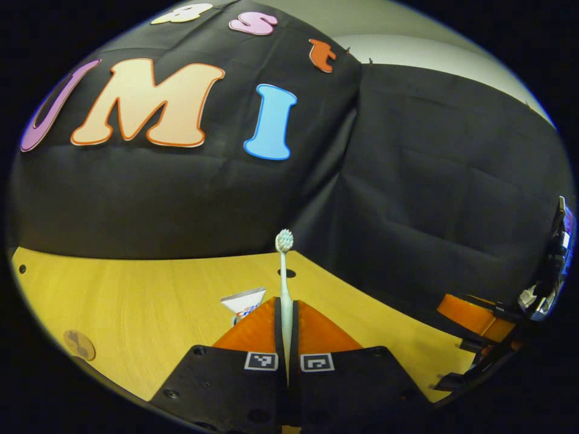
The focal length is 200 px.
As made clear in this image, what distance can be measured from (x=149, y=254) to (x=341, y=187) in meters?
0.811

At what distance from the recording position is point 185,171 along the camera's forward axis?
412mm

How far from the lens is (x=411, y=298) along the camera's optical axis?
0.653 m

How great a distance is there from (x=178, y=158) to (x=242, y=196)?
22.0cm

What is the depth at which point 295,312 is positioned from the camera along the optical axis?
11.4 centimetres

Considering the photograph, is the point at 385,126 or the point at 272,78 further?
the point at 385,126

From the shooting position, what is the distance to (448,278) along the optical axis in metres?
0.538

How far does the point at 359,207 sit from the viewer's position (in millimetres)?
817

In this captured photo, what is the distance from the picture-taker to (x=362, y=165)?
0.796 metres

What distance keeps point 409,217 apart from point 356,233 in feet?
0.860

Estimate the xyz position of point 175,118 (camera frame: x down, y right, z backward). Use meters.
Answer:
(-0.269, -0.271, -0.343)

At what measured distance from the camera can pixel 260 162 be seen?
550 mm

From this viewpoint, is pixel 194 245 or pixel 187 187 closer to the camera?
pixel 187 187

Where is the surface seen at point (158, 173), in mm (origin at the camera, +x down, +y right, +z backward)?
(-120, -309, -370)

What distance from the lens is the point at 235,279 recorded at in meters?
0.431

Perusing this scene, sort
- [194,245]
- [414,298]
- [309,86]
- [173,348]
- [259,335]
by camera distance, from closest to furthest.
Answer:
[259,335] < [173,348] < [194,245] < [309,86] < [414,298]

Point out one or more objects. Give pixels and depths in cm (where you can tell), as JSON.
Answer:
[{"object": "desktop", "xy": [145, 301], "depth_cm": 25.6}, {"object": "toothbrush", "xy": [284, 265]}]

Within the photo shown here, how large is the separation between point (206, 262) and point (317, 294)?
30.7cm
